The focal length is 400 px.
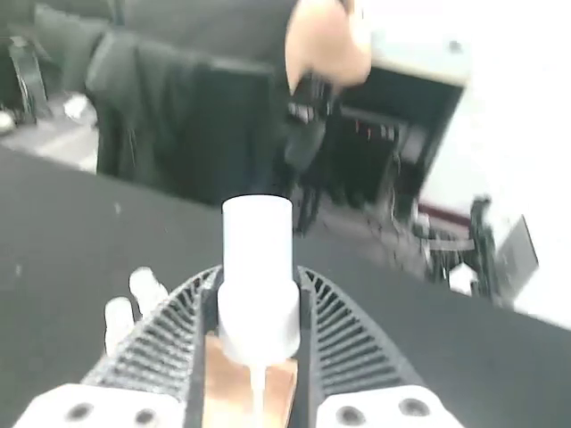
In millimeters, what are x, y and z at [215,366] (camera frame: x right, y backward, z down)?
(-61, -385, 150)

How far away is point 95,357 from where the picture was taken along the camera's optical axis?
0.403 m

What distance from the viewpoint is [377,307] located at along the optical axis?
488 millimetres

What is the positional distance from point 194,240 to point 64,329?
18.2cm

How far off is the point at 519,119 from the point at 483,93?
235mm

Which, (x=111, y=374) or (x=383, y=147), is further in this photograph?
(x=383, y=147)

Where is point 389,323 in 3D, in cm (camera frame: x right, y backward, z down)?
(12.7, -47.0, 13.2)

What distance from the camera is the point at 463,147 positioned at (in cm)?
176.6

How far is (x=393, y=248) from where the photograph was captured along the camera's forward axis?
173.4 centimetres

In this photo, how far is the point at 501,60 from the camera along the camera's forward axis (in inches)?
60.19

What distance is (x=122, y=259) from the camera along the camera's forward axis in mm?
504

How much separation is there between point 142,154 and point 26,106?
1641 millimetres

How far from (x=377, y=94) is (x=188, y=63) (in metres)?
1.059

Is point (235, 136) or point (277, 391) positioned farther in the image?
point (235, 136)

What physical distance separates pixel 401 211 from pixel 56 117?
1858 millimetres

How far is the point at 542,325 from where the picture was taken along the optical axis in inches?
19.41

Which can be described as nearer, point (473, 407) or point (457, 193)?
point (473, 407)

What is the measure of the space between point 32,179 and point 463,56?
1591 millimetres

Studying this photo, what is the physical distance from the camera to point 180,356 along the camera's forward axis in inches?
3.60

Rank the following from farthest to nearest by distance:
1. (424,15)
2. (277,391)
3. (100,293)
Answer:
(424,15) > (100,293) > (277,391)

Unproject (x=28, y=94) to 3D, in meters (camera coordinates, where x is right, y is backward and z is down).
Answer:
(-1.246, -2.008, -0.567)

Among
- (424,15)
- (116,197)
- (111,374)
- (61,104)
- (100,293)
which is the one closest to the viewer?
(111,374)

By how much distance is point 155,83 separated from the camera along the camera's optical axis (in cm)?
70.7
